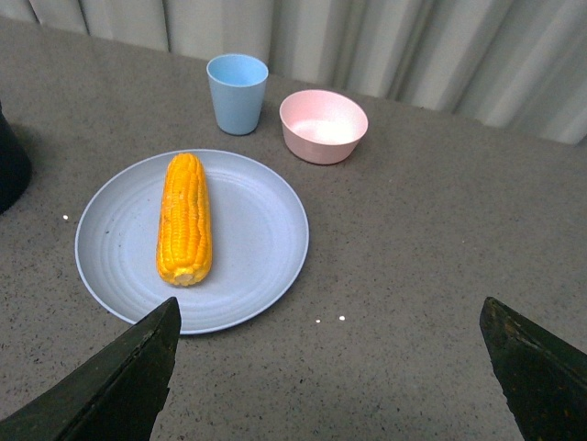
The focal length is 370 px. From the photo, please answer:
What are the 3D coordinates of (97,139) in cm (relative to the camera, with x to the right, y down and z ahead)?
(-25.4, -11.1, 46.9)

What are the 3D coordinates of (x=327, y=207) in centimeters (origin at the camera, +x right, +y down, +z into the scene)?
(4.1, -2.2, 44.4)

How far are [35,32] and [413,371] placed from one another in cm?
76.6

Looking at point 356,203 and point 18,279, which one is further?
point 356,203

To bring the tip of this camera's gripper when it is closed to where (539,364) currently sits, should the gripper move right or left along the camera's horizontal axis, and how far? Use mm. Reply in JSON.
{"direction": "right", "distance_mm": 45}

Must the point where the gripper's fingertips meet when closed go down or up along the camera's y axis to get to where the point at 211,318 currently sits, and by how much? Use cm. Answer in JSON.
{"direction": "down", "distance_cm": 6.1}

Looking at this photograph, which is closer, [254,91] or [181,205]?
[181,205]

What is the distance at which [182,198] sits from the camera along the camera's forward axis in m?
0.356

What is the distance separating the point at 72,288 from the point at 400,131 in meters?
0.485

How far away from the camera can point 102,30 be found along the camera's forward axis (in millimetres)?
618

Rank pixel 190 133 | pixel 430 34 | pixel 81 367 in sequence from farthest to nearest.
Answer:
pixel 430 34 > pixel 190 133 > pixel 81 367

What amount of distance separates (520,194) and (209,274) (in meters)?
0.439

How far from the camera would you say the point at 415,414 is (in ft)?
1.004

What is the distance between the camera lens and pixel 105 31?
618mm

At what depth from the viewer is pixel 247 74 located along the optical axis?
19.65 inches

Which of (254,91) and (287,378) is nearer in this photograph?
(287,378)

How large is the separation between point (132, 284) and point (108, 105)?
1.007ft

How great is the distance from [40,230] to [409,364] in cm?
38.9

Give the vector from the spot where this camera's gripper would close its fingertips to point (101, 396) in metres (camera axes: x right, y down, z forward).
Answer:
(-0.043, 0.009, -0.035)

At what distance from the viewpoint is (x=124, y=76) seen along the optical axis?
1.854 ft

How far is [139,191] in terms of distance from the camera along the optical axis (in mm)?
402

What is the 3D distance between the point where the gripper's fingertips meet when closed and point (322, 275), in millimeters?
283

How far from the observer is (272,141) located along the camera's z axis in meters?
0.510

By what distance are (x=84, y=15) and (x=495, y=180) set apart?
0.708 meters

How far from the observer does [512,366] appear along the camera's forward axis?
8.6 cm

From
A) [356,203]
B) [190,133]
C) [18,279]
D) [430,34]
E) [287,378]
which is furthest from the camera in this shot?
[430,34]

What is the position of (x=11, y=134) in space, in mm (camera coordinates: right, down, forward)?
(-301, -96, 385)
